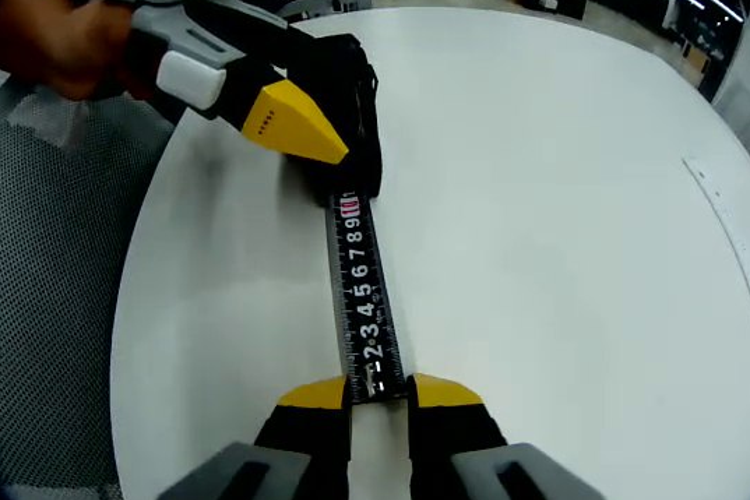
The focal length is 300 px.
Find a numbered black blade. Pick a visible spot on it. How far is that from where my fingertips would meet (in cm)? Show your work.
Where the fingertips would meet: pixel (390, 372), depth ≈ 12.5 cm
Numbered black blade: pixel (366, 331), depth ≈ 12.1 cm
Ahead = object depth − fingertip depth = 12.1 − 12.5 = -0.4 cm
Right of the fingertips ≈ -1.0 cm
Down from the fingertips ≈ -2.2 cm
Total distance = √(ahead² + right² + down²) = √((-0.4)² + (-1.0)² + (-2.2)²) = 2.4 cm
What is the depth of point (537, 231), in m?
0.163
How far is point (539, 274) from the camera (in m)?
0.148
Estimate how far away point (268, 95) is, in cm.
10.6
